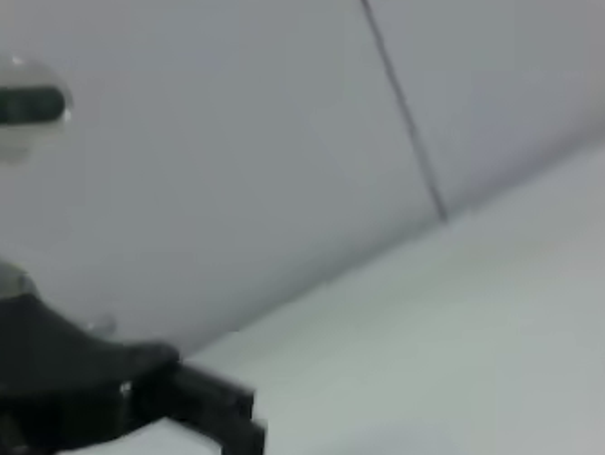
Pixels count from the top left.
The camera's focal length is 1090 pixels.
**Question:** I'd like the distance from the camera to the spot at pixel column 439, row 145. Give it in inches. Leave out the unit.
**Answer:** 35.8

**Question:** Say which is more distant from the camera: the spot at pixel column 578, row 245 or the spot at pixel column 533, row 19.
**Answer:** spot at pixel column 533, row 19

**Question:** Not the pixel distance, the real one: how far is the spot at pixel column 211, row 216 from the spot at pixel column 578, row 245 in inches? Leave out the unit.
**Answer:** 11.6

